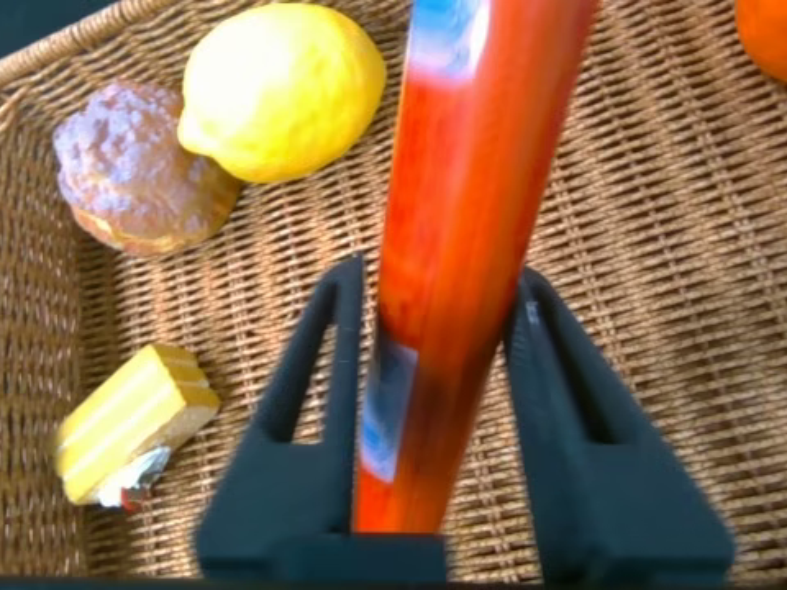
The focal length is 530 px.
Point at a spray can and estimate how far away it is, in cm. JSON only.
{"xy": [494, 59], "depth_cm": 7.9}
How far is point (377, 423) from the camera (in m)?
0.119
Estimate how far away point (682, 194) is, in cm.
19.9
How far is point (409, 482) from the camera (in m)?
0.123
